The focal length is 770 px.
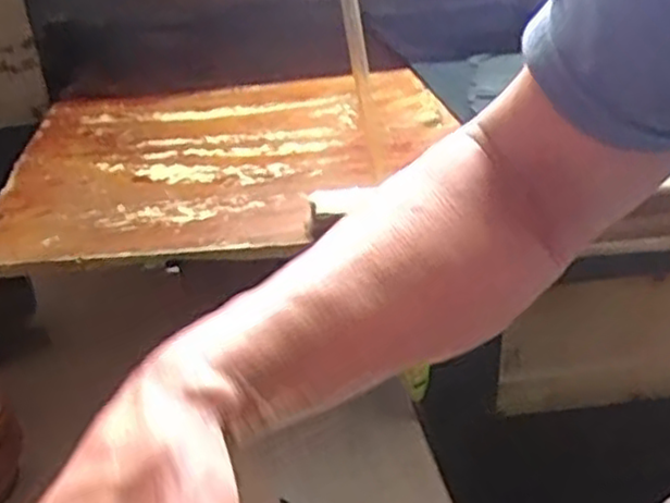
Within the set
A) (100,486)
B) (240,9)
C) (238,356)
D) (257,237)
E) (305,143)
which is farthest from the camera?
(240,9)

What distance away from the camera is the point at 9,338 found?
770 millimetres

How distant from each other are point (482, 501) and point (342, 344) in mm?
953

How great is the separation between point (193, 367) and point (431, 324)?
119 millimetres

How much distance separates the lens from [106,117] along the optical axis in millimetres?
804

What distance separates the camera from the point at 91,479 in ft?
0.775

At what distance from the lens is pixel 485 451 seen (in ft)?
3.902

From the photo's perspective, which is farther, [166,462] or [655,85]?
[655,85]

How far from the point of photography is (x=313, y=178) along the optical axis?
680 mm

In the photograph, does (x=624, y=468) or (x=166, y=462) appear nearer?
(x=166, y=462)

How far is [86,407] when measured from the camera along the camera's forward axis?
0.886m

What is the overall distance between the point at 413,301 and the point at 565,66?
114 millimetres

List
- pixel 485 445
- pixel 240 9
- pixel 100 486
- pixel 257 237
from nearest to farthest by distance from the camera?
pixel 100 486 < pixel 257 237 < pixel 240 9 < pixel 485 445

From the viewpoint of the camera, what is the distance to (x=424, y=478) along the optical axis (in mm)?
578

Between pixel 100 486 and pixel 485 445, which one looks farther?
pixel 485 445

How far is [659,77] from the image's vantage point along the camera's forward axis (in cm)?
29.4

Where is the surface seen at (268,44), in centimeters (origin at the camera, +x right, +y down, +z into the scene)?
(-10.0, -31.0, 115.5)

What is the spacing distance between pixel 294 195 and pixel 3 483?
13.02 inches

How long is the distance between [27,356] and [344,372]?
580 mm

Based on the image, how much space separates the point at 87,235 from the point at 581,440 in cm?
89.9

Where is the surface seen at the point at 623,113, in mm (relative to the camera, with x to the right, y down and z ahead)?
(113, -54, 308)

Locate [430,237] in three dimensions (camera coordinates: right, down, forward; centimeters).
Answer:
(4.1, -0.6, 33.9)

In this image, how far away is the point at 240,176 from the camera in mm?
685
